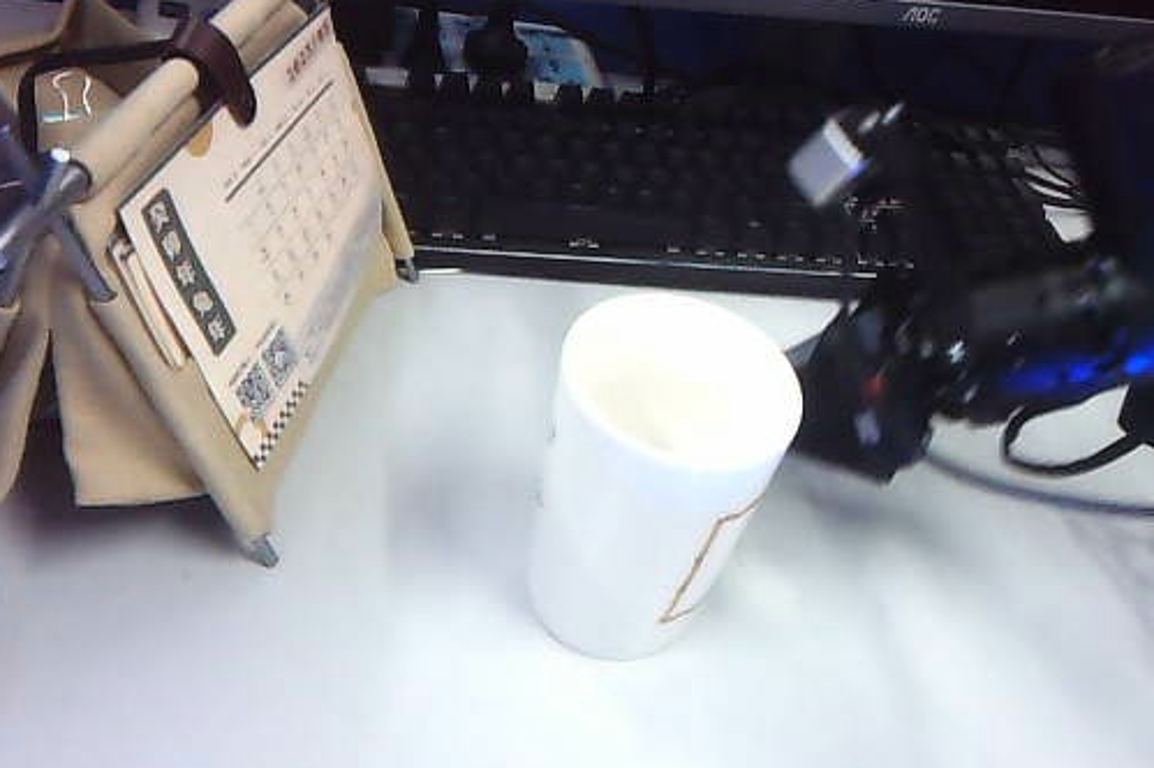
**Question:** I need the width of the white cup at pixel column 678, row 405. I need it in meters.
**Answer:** 0.073 m

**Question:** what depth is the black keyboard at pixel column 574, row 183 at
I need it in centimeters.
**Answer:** 57.1 cm

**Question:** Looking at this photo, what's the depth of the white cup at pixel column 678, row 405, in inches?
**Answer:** 14.3 in

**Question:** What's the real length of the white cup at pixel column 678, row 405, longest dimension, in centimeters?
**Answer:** 13.8 cm

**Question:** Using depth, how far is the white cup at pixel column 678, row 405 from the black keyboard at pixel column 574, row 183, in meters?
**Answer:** 0.244 m

